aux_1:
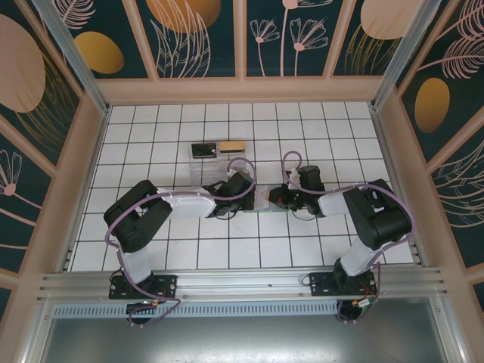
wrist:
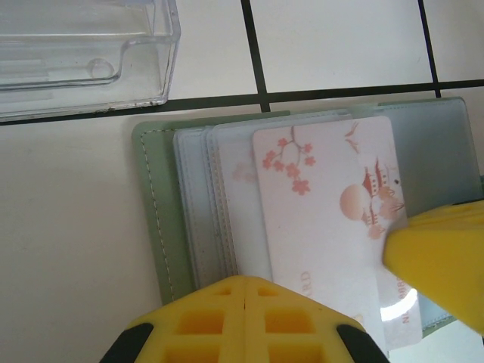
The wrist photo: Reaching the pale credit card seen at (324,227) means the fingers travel 1.1 inches right, 0.5 inches up and 0.7 inches forward.
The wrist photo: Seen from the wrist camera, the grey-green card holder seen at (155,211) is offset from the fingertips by 1.1 inches left.
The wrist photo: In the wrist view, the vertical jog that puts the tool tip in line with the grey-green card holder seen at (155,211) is 0.9 inches up.
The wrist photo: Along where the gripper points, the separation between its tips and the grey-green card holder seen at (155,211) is 0.5 inches.
